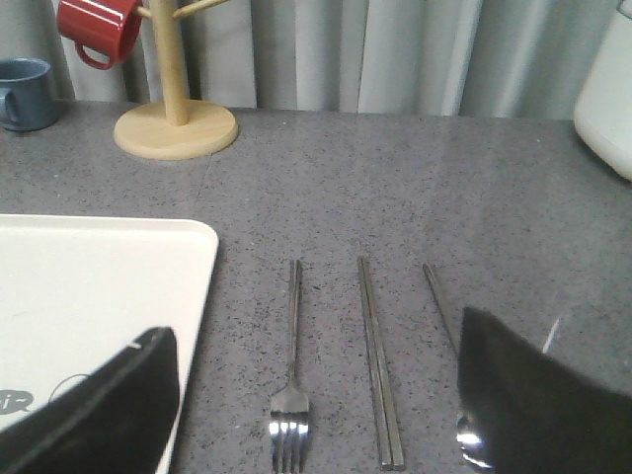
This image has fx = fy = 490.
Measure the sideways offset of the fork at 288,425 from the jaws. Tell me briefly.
Roughly 2 cm to the left for the fork at 288,425.
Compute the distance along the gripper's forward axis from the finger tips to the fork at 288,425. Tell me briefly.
14 cm or so.
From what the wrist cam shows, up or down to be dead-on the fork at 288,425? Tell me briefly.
It's down.
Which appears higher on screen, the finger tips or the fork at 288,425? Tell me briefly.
The finger tips are higher in the image.
